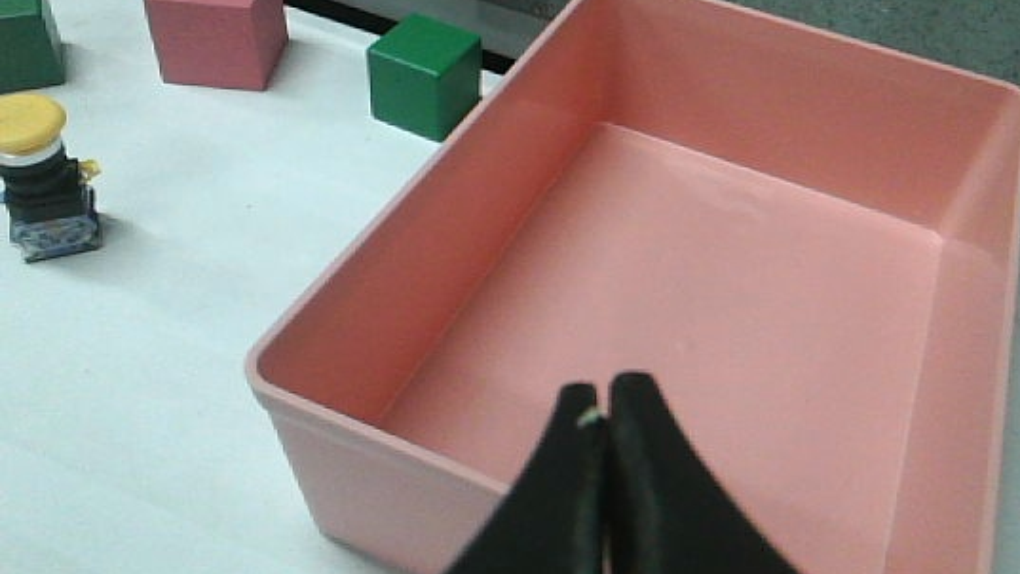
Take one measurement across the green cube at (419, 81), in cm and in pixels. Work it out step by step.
Real size ≈ 6.7 cm
Endpoints: (402, 128), (442, 23)
Size in pixels = √((442 − 402)² + (128 − 23)²) = 112 px
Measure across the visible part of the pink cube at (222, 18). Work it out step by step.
Real size ≈ 7.6 cm
Endpoints: (149, 18), (283, 18)
Size in pixels = 283 − 149 = 134 px
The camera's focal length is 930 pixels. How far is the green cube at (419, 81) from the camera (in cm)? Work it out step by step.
Depth = focal length × real size / size in pixels = 930 × 6.7 / 112 = 55.6 cm
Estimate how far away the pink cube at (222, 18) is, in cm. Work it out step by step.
Depth = focal length × real size / size in pixels = 930 × 7.6 / 134 = 52.7 cm
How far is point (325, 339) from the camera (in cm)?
34.3
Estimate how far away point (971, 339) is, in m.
0.395
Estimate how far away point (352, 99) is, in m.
0.576
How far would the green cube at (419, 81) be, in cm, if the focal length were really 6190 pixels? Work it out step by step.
Depth = focal length × real size / size in pixels = 6190 × 6.7 / 112 = 370.3 cm
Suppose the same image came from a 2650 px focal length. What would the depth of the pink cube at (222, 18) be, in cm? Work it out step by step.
Depth = focal length × real size / size in pixels = 2650 × 7.6 / 134 = 150.3 cm
